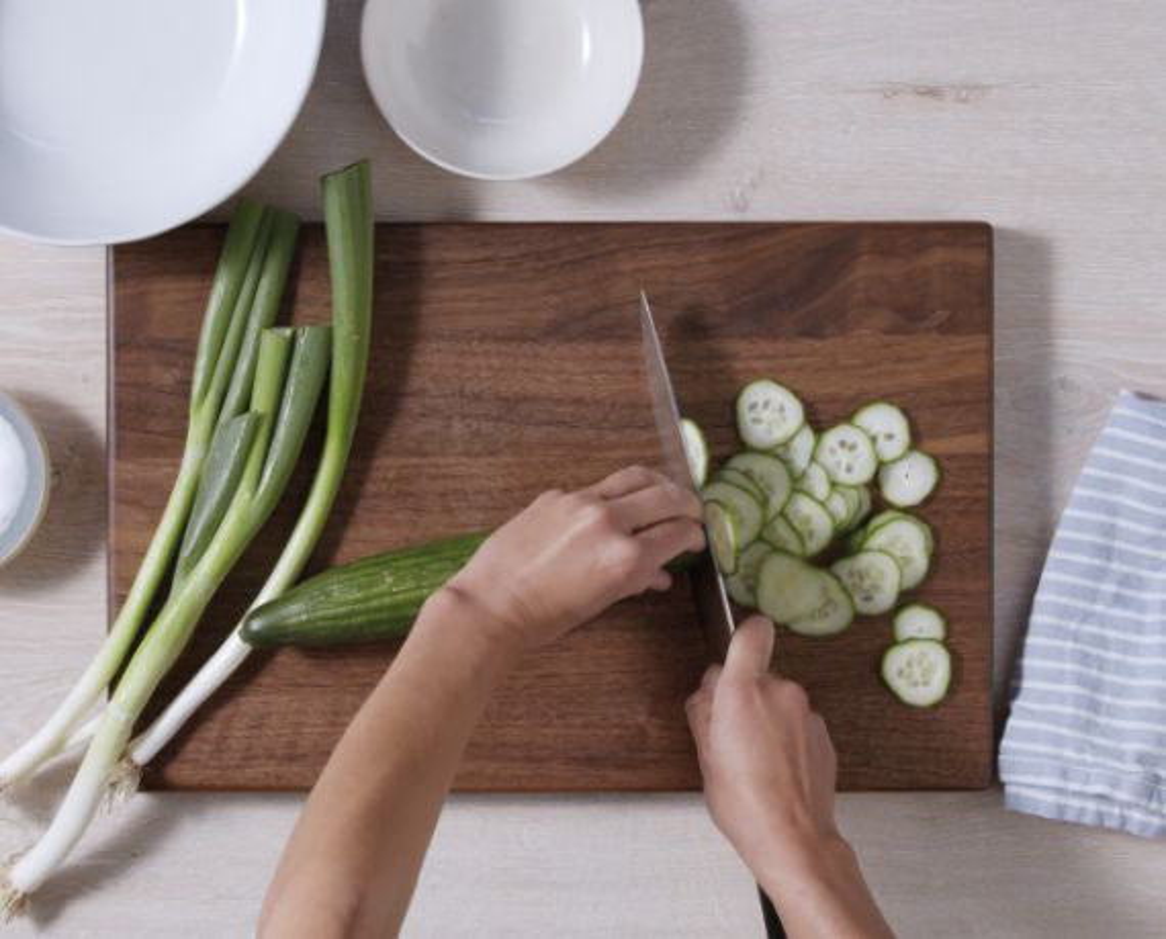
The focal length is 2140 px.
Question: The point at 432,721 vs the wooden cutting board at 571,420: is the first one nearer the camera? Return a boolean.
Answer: True

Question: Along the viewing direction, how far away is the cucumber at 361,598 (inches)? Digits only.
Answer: 41.5

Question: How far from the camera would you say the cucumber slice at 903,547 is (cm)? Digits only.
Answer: 110.0

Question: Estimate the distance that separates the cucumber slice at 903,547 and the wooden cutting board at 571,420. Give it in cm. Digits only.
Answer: 18.3

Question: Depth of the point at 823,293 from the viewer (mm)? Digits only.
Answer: 1106

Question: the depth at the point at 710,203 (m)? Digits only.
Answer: 1.128

